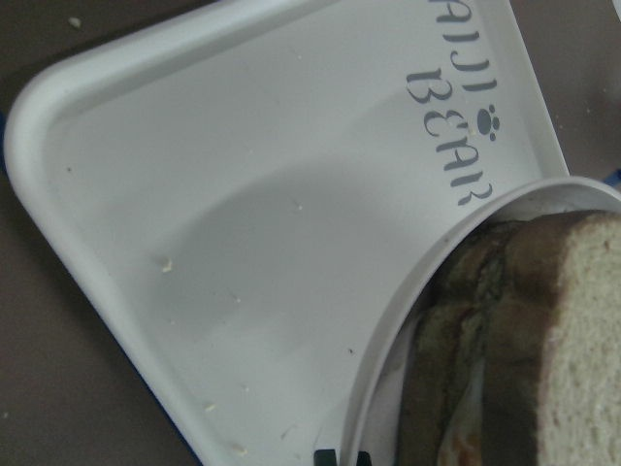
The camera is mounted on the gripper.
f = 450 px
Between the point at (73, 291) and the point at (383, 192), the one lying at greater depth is the point at (383, 192).
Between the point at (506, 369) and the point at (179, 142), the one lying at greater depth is the point at (179, 142).
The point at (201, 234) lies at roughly 18.5 centimetres from the camera.
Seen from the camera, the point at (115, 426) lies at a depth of 17.1 centimetres.
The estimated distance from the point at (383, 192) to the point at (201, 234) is 9.6 centimetres.
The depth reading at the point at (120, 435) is 17.2 centimetres.
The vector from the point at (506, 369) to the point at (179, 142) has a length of 14.1 centimetres.
